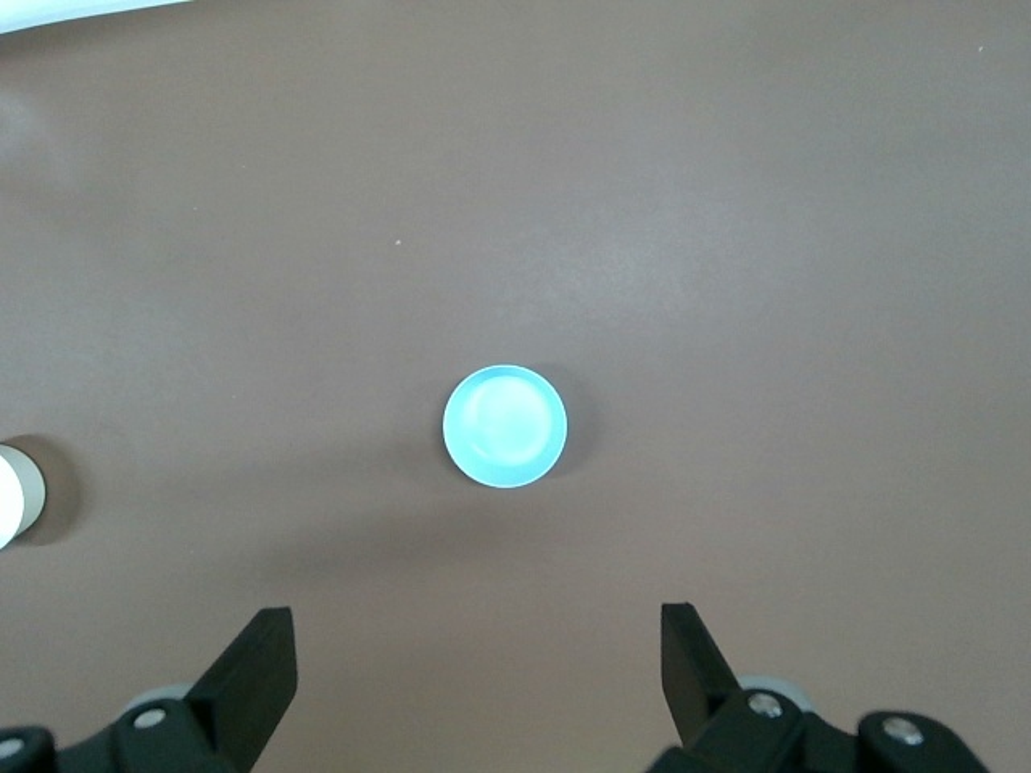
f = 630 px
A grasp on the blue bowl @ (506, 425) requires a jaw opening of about 12 cm.
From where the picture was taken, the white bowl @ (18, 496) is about 62 cm away.
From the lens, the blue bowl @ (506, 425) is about 64 cm away.
